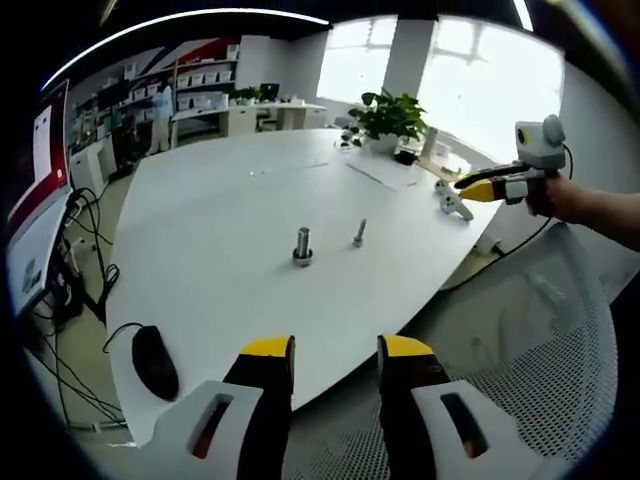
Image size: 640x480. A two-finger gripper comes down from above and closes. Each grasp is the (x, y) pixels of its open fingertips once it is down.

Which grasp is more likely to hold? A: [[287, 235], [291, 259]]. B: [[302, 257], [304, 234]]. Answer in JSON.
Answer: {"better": "B", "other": "slips"}

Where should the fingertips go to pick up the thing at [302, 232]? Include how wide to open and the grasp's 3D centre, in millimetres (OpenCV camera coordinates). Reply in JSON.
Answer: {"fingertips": [[287, 252], [319, 241]], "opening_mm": 62, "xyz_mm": [-48, 5, 347]}

